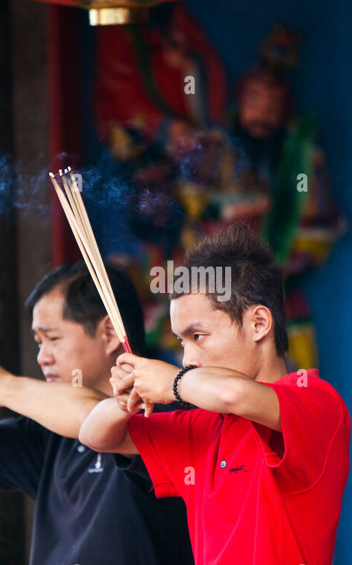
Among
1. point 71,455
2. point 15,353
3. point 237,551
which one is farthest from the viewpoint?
point 15,353

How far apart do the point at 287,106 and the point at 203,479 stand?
3.29 m

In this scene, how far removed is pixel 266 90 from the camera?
7.58 meters

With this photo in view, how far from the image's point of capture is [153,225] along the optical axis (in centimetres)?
732

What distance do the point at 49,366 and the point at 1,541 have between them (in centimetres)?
144

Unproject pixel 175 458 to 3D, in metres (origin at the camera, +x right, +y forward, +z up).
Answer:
(0.00, 4.49, -0.27)

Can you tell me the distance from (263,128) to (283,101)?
0.10m

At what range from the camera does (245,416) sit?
4103 millimetres

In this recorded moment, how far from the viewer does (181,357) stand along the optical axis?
7.34 meters

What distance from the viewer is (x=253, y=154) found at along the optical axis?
24.8ft

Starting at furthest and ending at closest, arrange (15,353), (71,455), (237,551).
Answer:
(15,353)
(71,455)
(237,551)

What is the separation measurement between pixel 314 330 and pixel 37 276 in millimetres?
1019

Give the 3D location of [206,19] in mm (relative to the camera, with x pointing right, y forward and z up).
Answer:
(80, 7606, 680)

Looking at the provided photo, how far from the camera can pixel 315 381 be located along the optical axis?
14.4 ft

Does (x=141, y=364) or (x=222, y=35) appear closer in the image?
(x=141, y=364)

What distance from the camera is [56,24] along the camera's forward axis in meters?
7.19

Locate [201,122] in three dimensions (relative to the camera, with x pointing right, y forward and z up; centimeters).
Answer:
(7, 753, 41)

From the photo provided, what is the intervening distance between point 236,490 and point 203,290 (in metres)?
0.38

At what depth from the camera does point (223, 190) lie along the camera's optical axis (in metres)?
7.46

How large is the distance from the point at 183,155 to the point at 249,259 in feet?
9.45

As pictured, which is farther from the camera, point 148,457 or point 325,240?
point 325,240

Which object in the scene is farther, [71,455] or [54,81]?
[54,81]

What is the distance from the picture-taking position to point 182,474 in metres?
4.47
